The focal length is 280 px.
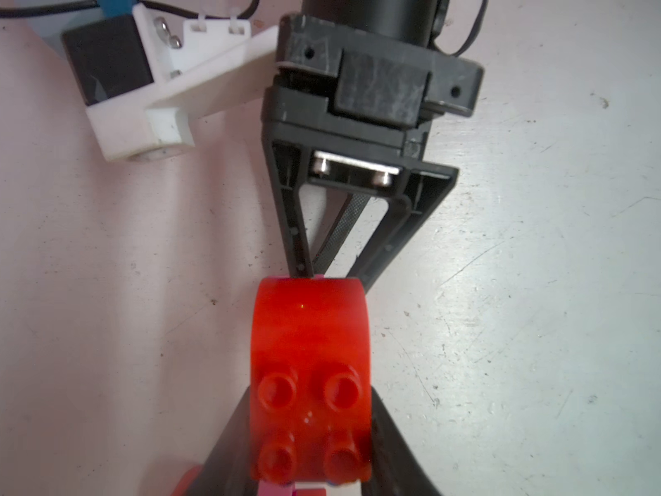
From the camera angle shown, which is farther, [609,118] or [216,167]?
[609,118]

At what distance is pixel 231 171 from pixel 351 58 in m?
0.122

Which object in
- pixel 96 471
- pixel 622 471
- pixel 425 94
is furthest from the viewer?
pixel 622 471

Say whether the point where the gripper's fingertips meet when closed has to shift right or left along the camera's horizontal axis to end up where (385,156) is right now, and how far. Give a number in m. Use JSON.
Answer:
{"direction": "right", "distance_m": 0.029}

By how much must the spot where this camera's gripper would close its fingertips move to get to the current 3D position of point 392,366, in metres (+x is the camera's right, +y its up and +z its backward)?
(0.048, -0.023, -0.091)

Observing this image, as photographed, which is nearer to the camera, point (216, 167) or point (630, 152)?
point (216, 167)

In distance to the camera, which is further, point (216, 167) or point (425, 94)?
point (216, 167)

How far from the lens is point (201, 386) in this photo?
17.5 cm

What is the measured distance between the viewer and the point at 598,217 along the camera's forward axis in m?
0.206

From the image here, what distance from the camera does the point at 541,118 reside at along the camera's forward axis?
0.680 ft

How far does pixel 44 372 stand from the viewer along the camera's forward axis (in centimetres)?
16.7

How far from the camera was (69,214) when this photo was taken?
17.4 cm

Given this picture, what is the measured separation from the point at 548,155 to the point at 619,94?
6.8 cm

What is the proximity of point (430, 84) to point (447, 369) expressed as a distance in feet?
0.531

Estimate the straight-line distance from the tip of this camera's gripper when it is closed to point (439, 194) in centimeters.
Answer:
8.7

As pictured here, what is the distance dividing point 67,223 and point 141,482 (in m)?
0.167

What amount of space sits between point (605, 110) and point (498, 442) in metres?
0.225

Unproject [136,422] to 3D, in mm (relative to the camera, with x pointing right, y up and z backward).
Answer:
(-126, -106, -170)

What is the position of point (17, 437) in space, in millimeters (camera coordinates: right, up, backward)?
(-203, -115, -163)

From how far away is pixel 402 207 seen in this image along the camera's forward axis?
117 millimetres

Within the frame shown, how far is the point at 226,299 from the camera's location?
0.180 m

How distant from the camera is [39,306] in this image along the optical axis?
0.554ft

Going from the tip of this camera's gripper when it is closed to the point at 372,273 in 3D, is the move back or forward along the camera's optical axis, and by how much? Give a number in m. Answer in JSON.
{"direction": "forward", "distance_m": 0.031}

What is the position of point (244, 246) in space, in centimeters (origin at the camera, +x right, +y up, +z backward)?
(-5.8, 0.1, -18.3)

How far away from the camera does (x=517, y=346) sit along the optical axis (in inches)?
7.66

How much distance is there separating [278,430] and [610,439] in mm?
241

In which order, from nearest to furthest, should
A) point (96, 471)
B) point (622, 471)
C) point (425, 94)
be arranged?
point (425, 94) < point (96, 471) < point (622, 471)
